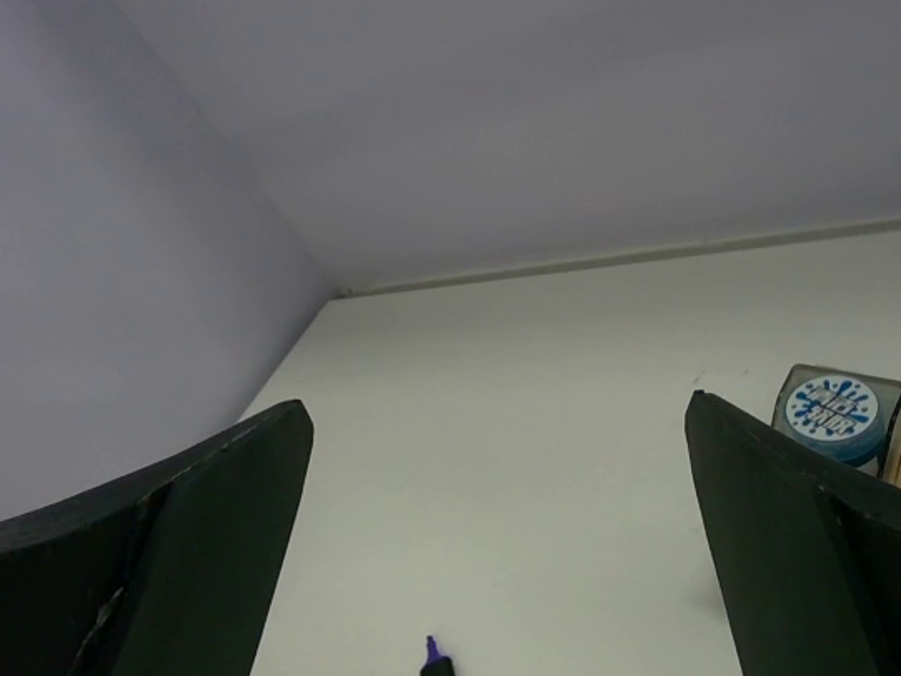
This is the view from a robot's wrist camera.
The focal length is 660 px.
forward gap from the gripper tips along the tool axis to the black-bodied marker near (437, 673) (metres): 0.04
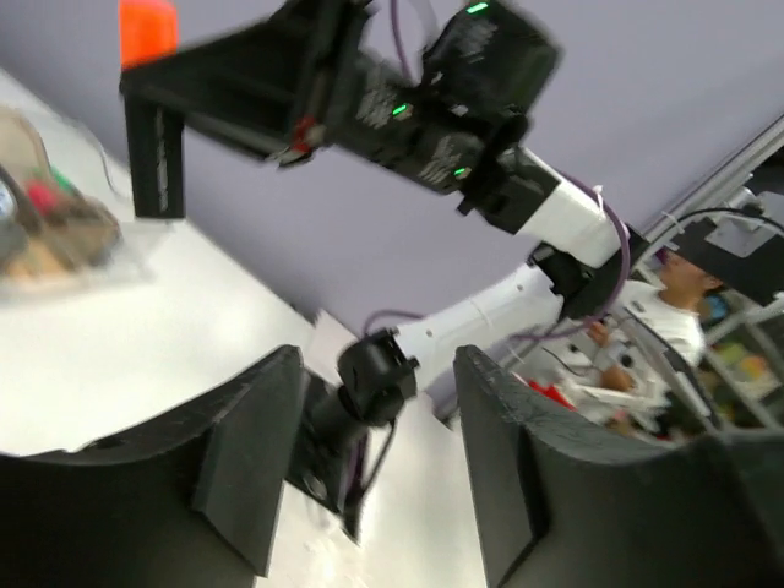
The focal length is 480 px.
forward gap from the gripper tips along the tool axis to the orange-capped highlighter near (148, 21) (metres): 0.15
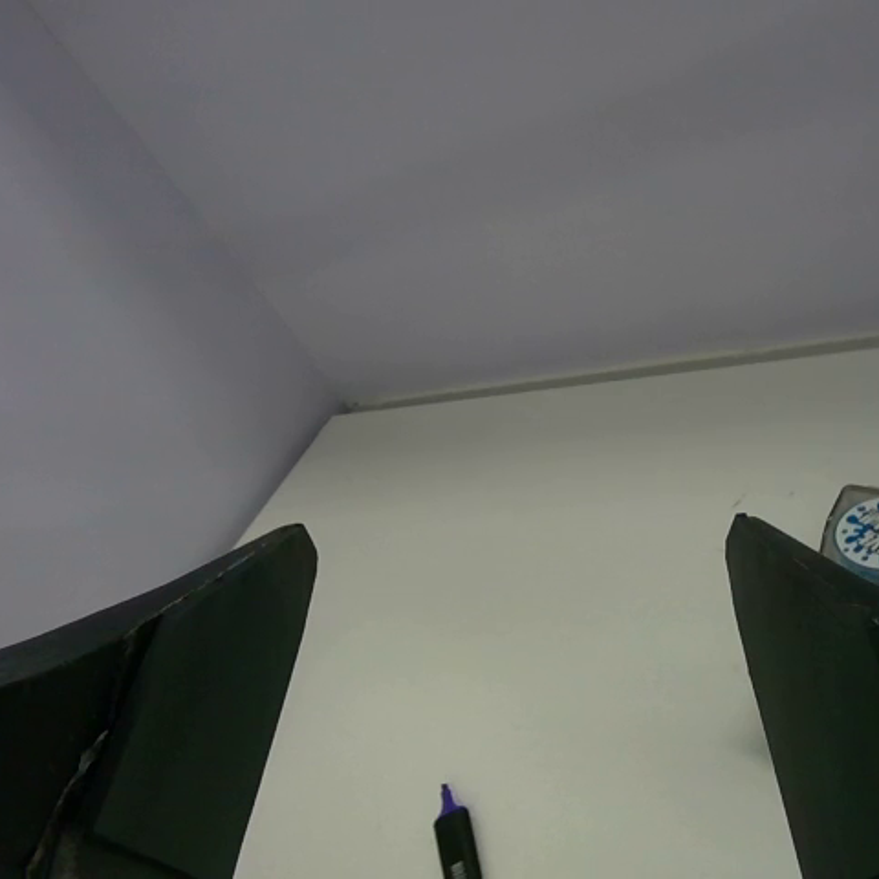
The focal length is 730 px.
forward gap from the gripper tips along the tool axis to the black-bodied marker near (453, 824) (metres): 0.04
